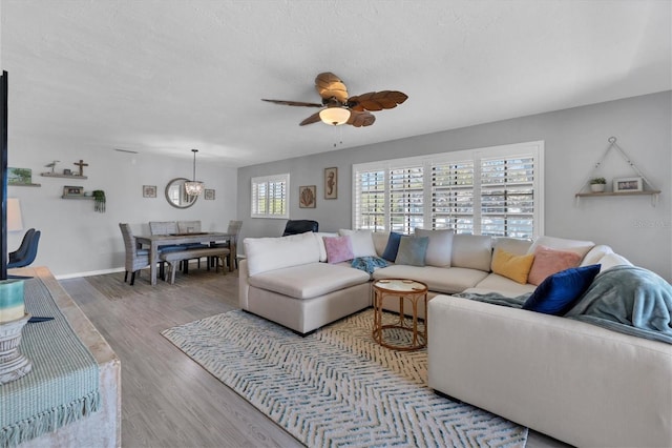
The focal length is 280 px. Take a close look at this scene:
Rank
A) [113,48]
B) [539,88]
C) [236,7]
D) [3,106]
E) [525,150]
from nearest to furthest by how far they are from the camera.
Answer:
[3,106], [236,7], [113,48], [539,88], [525,150]

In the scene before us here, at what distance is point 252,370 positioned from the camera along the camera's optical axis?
2.22 metres

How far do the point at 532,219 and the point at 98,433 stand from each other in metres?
4.44

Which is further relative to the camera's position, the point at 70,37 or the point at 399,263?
the point at 399,263

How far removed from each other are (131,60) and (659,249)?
5.39 m

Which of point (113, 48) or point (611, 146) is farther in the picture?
point (611, 146)

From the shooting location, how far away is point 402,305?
2.89 metres

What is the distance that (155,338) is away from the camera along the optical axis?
2.74 meters

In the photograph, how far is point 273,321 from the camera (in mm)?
3094

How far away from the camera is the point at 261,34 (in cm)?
203

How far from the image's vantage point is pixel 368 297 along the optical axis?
3584 mm

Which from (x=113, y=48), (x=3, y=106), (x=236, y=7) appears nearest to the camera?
(x=3, y=106)

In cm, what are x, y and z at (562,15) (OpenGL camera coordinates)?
(146, 135, -184)

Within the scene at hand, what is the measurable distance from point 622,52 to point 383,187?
10.6ft

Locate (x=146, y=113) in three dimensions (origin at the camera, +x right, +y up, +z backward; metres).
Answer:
(-2.42, 1.41, -3.64)

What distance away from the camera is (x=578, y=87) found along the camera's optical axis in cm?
288

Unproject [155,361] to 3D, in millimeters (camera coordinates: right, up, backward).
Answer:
(-1473, -1121, -2330)

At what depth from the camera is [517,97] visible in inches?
123

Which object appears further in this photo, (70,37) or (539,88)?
(539,88)

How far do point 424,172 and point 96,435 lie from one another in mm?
4512

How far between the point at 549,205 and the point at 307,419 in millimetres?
3698

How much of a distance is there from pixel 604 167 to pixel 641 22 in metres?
1.84

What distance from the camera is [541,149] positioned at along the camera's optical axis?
361cm
